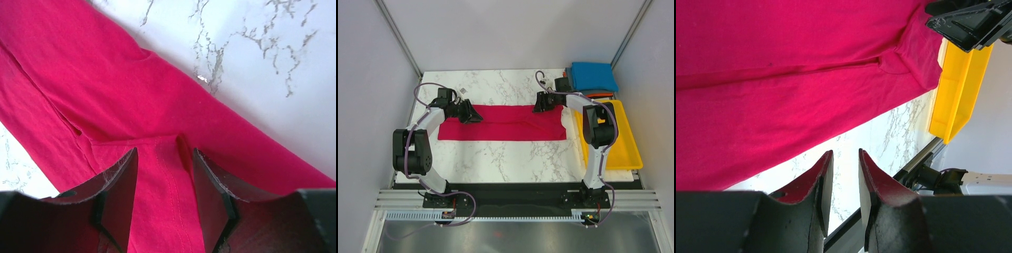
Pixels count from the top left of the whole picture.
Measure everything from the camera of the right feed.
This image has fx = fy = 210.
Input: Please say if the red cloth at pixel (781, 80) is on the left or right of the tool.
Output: left
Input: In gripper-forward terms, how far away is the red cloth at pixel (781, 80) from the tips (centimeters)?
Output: 8.3 centimetres
